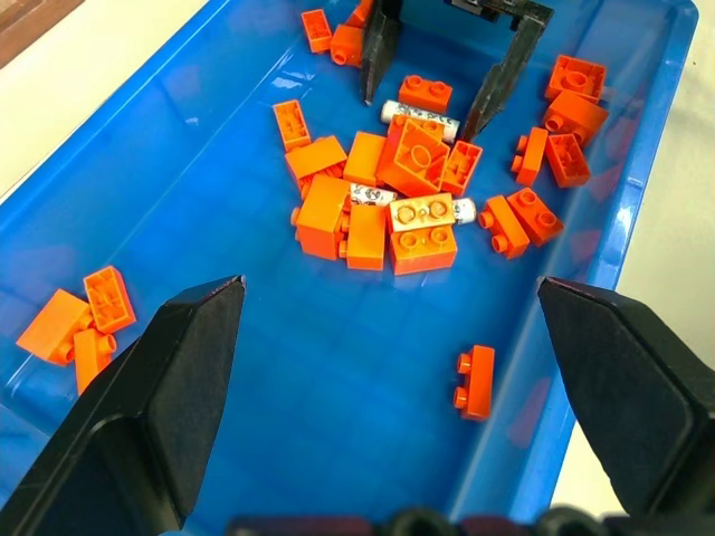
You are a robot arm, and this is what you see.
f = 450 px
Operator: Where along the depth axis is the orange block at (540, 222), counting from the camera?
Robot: About 22.2cm
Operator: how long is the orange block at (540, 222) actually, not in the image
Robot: About 3.1cm
